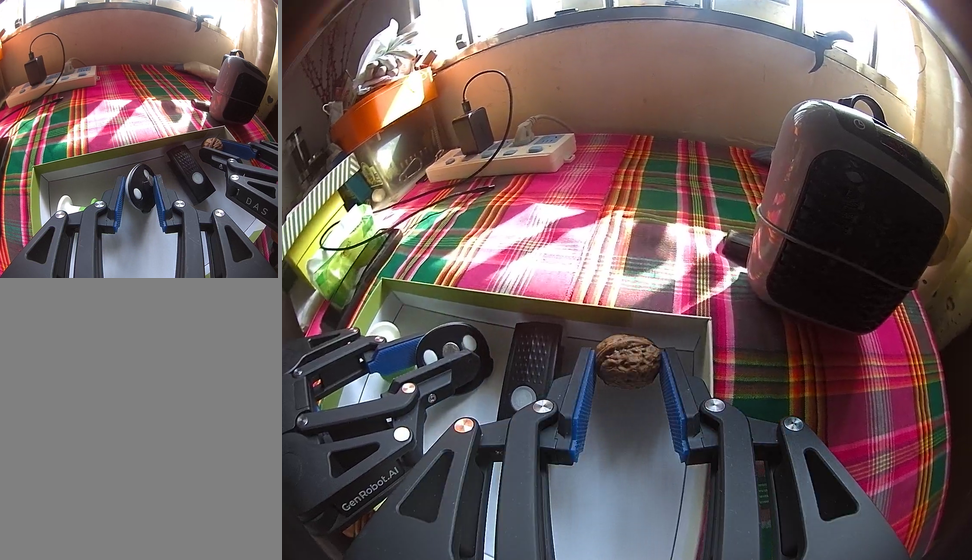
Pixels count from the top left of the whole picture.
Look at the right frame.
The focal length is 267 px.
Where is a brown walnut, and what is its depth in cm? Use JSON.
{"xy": [628, 361], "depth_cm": 10.9}
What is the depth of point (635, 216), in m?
0.223
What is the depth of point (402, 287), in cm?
14.8
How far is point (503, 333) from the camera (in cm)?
15.5
